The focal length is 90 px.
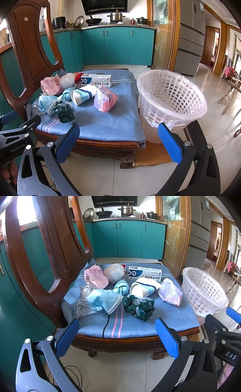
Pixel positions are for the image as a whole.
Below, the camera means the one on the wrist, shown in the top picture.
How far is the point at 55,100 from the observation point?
24.0 cm

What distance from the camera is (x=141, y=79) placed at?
31.7 cm

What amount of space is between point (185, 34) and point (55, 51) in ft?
5.849

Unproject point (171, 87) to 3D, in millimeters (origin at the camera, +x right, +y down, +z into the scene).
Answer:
(250, -53, 412)

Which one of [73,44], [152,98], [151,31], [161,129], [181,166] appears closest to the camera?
[181,166]

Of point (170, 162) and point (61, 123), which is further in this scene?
point (170, 162)

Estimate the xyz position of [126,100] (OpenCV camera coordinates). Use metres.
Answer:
(0.019, 0.006, 0.302)

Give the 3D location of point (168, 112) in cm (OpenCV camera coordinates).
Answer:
(11.5, 3.4, 20.2)

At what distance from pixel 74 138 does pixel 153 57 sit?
5.726ft

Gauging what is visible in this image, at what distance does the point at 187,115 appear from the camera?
0.613ft

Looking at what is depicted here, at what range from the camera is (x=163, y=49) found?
41.92 inches

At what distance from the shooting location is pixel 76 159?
0.485 metres

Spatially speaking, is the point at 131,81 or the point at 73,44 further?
the point at 73,44

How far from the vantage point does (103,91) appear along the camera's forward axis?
0.781 ft

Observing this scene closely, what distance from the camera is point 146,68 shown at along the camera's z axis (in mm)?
1634

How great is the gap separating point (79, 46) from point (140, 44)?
3.364ft

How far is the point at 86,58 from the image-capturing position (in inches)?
60.84

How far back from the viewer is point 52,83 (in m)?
0.287

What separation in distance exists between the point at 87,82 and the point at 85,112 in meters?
0.154

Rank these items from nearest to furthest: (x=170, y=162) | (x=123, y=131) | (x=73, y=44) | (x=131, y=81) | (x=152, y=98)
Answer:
(x=123, y=131) < (x=152, y=98) < (x=131, y=81) < (x=170, y=162) < (x=73, y=44)

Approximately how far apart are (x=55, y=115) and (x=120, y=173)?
1.602 feet

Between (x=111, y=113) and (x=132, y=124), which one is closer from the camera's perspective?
(x=132, y=124)

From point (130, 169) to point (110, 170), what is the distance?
12.4 centimetres
